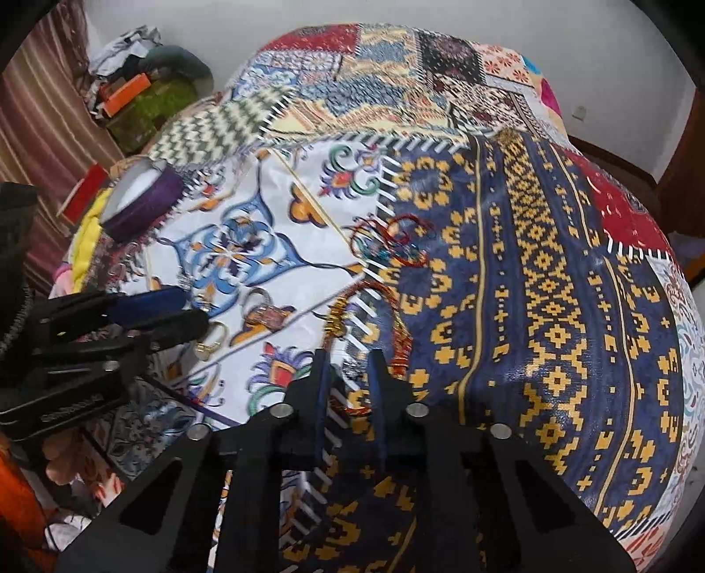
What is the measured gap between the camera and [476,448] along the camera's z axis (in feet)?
0.197

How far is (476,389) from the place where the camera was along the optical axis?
8.3 centimetres

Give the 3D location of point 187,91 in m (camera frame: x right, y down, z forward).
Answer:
(-0.937, -1.204, 1.098)

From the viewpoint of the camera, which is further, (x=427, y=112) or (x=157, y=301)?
(x=427, y=112)

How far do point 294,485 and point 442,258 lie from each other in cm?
14.8

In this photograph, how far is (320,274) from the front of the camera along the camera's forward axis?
0.161 meters

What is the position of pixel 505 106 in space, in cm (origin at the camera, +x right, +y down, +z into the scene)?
(31.0, -35.5, 36.2)

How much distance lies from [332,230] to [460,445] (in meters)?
0.147

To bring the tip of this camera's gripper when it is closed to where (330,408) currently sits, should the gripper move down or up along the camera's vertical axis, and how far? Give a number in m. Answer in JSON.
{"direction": "down", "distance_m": 0.020}

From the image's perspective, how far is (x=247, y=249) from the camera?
0.591 feet

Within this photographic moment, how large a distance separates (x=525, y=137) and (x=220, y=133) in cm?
29.3

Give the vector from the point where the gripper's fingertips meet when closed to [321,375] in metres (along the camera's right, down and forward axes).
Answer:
(-0.009, -0.005, -0.030)

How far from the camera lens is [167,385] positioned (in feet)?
0.431

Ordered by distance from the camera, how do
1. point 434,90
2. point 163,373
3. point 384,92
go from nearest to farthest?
point 163,373, point 384,92, point 434,90

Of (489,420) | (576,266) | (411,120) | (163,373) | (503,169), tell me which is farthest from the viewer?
(411,120)

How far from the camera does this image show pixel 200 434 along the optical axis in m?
0.063

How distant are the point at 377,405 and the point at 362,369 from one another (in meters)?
0.049

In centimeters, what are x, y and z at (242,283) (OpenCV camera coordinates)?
(-6.4, -0.5, 16.3)

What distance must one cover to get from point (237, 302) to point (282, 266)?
0.036 m

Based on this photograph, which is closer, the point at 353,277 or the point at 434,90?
the point at 353,277

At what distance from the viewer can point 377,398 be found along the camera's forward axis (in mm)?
88

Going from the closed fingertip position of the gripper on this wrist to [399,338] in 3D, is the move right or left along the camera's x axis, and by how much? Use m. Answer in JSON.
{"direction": "right", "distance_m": 0.027}

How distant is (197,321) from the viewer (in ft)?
0.456

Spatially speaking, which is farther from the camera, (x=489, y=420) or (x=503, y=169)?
(x=503, y=169)

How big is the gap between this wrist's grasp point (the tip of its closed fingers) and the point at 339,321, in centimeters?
2.6

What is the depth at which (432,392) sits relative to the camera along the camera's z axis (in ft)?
0.328
